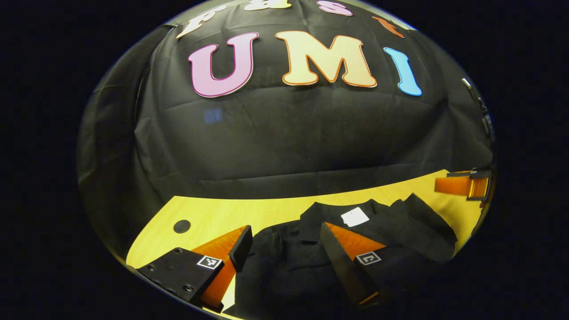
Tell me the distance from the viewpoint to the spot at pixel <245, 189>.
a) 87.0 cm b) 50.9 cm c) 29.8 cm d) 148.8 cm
b) 50.9 cm
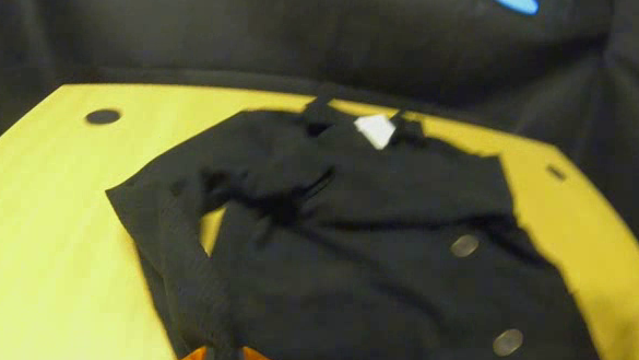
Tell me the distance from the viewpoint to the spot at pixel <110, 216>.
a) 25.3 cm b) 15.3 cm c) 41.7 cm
a) 25.3 cm
